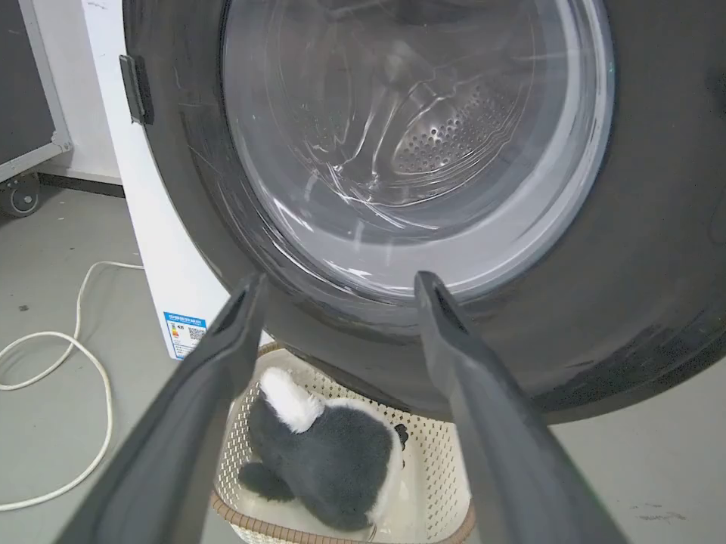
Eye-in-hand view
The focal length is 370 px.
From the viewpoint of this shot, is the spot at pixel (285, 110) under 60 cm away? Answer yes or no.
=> yes
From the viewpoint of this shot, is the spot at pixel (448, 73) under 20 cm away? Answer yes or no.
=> no
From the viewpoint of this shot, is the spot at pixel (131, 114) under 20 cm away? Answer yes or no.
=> no
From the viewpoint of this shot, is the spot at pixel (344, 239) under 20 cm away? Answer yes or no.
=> no
